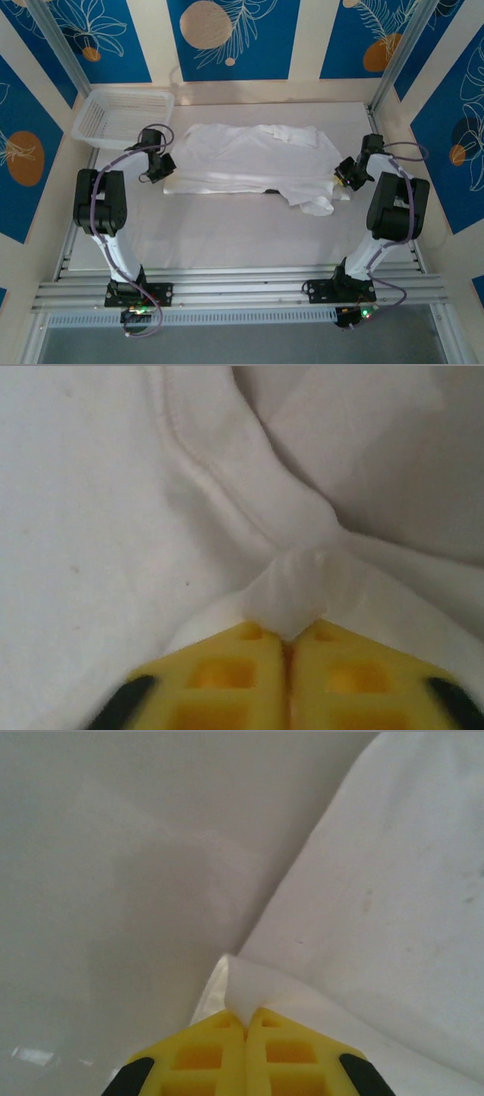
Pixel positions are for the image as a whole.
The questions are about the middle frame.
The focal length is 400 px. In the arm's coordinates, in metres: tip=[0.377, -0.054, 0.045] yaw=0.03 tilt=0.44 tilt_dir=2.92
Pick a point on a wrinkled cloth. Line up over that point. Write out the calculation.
Wrinkled cloth: pixel (86, 452)
Spot straight below the gripper: (320, 589)
Gap right in the picture ≈ -0.097 m
Gap up in the picture ≈ 0.027 m
Picture right, in the arm's axes = (cos(yaw), sin(yaw)) = (cos(0.03), sin(0.03)) = (1.000, 0.030)
Picture up, in the arm's axes = (-sin(yaw), cos(yaw)) = (-0.030, 1.000)
Move = gap right * picture right + gap up * picture up = -0.097 * (1.000, 0.030) + 0.027 * (-0.030, 1.000) = (-0.098, 0.024) m
Target = tip + move = (0.377, -0.054) + (-0.098, 0.024) = (0.279, -0.030) m
Distance to move = sqrt((-0.098)^2 + 0.024^2) = 0.101 m
Lined up to begin with (within 0.02 m)? 0.101 >= 0.02, so no
